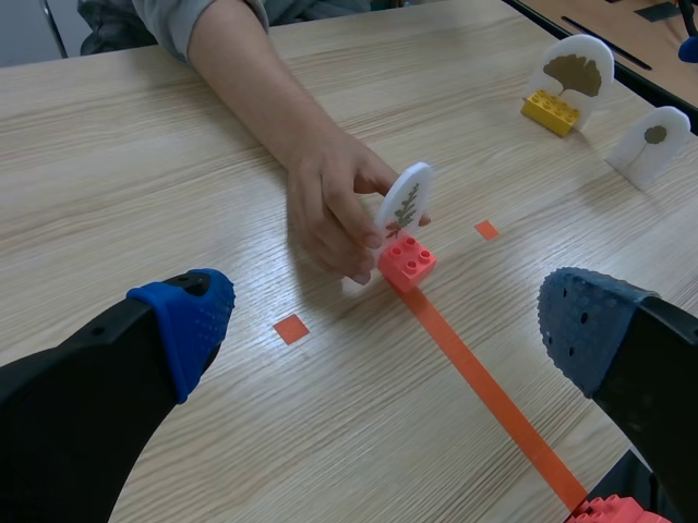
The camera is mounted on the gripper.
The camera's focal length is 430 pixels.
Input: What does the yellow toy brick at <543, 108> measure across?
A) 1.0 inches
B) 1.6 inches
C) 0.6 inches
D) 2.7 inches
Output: B) 1.6 inches
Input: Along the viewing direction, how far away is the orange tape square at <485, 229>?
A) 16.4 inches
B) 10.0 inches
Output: A) 16.4 inches
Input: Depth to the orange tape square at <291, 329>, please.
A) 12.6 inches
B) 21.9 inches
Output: A) 12.6 inches
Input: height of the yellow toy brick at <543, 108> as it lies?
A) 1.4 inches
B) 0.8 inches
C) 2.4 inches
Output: B) 0.8 inches
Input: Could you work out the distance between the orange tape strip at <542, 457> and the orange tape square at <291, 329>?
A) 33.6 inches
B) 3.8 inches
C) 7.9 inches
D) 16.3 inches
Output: C) 7.9 inches
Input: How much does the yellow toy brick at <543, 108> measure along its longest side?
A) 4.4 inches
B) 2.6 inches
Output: B) 2.6 inches
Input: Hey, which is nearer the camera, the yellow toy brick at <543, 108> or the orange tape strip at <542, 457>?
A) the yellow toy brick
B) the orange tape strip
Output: B) the orange tape strip
